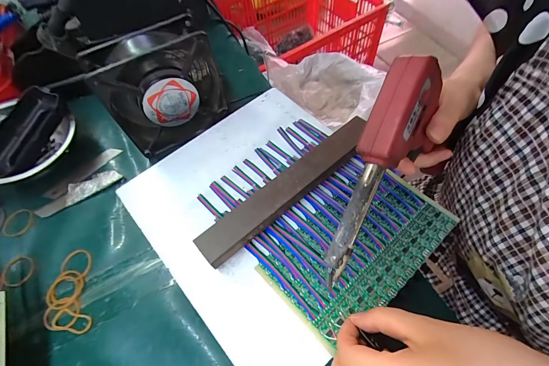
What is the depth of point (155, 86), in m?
0.298
